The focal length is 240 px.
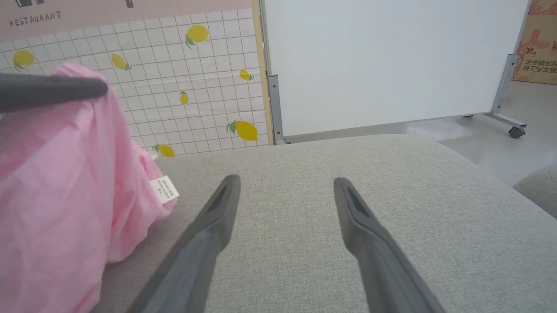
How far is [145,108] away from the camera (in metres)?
0.857

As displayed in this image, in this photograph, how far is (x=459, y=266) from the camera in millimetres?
194

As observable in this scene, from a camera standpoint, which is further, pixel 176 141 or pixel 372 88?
pixel 372 88

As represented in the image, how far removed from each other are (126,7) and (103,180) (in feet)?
2.640

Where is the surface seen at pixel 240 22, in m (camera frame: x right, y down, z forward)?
(-0.122, -0.431, 0.758)

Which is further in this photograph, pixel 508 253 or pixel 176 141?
pixel 176 141

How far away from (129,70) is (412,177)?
89.5cm

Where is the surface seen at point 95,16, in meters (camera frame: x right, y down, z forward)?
(-0.564, -0.434, 0.711)

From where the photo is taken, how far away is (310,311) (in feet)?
0.572

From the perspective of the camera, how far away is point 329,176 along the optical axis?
0.326 metres

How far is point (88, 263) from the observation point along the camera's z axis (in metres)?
0.149

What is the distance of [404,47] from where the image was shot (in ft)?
3.263

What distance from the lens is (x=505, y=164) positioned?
0.875 metres

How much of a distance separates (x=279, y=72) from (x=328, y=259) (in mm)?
904

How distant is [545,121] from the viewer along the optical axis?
1.136 m

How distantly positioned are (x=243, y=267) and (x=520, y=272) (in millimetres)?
236

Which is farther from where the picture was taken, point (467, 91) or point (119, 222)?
point (467, 91)
